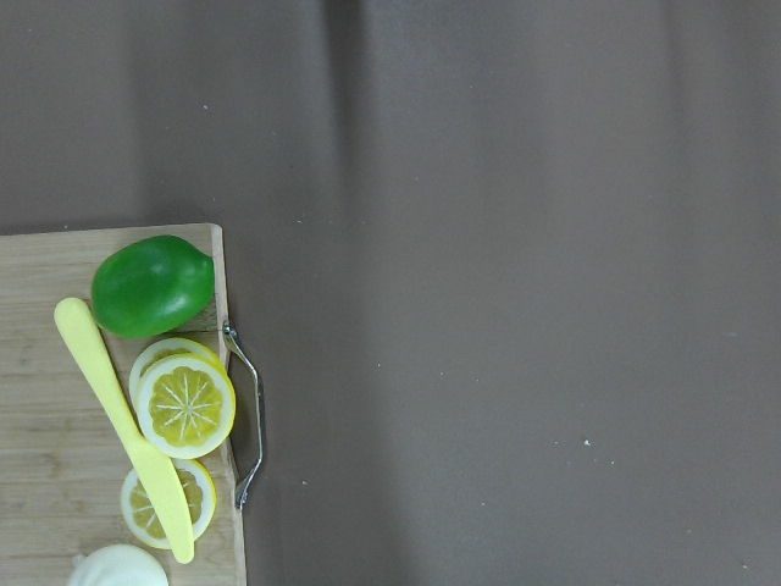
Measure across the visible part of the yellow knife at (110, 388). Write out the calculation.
Physical size ≈ 16.9 cm
Endpoints: (65, 299), (193, 549)
Size in the image = √((193 − 65)² + (549 − 299)²) = 281 px
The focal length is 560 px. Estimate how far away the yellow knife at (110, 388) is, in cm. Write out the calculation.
Depth = focal length × physical size ÷ size in the image = 560 × 16.9 ÷ 281 = 33.7 cm
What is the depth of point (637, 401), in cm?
34.2
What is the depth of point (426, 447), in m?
0.35
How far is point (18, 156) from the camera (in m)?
0.36
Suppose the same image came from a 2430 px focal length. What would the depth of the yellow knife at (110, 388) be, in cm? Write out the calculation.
Depth = focal length × physical size ÷ size in the image = 2430 × 16.9 ÷ 281 = 146.1 cm
